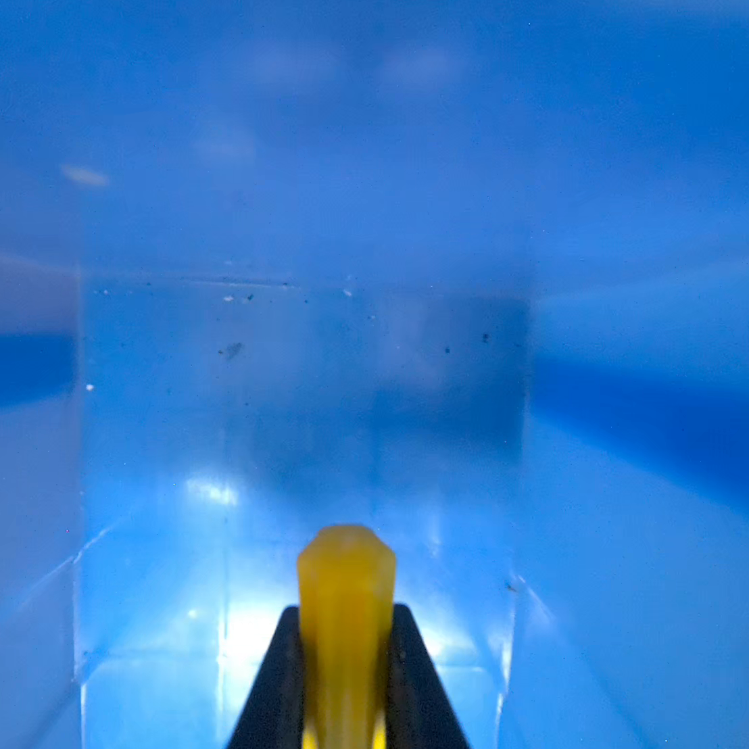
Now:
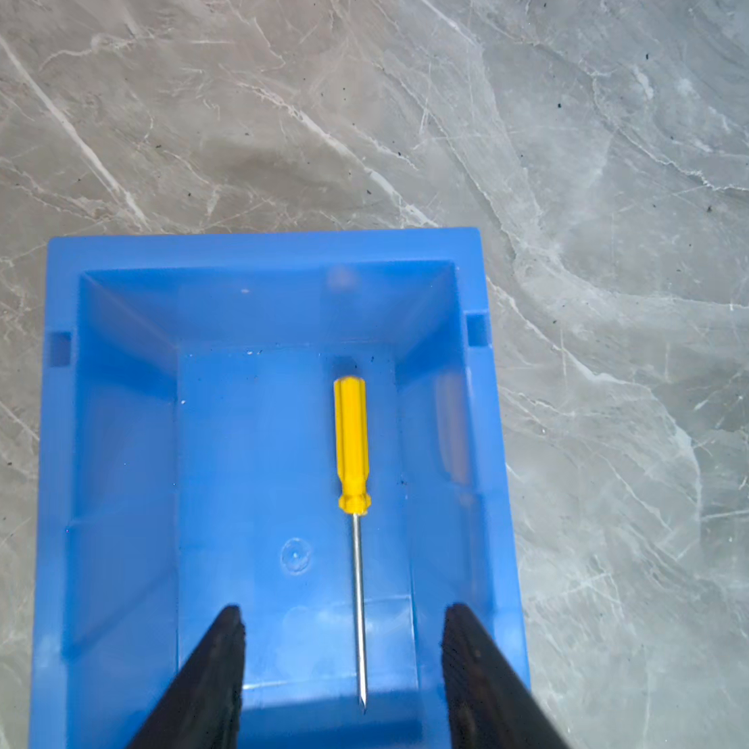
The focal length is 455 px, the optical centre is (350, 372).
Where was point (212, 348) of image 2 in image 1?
[158, 286]
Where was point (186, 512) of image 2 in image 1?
[105, 592]
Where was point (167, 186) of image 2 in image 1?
out of view
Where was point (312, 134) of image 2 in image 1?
out of view
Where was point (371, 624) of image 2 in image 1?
out of view
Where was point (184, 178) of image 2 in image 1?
out of view
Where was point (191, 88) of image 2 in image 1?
out of view
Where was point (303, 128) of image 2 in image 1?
out of view
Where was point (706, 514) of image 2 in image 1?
out of view
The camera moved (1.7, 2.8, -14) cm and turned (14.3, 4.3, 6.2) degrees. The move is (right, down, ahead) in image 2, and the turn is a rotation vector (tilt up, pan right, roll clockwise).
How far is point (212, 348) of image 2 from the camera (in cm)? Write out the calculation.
Same point in image 1: (158, 286)
Lens distortion: small
Without the rotation = (158, 286) rotated by (-14.3, -4.3, -6.2) degrees = (116, 423)
Disparity in x = 116 − 212 = -96 px
Pixels from centre = 116 − 350 = -234 px
Depth = (focal length × move right − pixels from centre × move ahead) / disparity = (455 × 1.7 − (-234) × (-14)) / (-96) = (773.5 − 3276) / (-96) = -2502.5 / (-96) = 26.1 cm
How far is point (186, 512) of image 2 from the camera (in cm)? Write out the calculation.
Same point in image 1: (105, 592)
Lens distortion: small, but non-square pixels can throw off triangulation
Estimated depth ≈ 24.8 cm
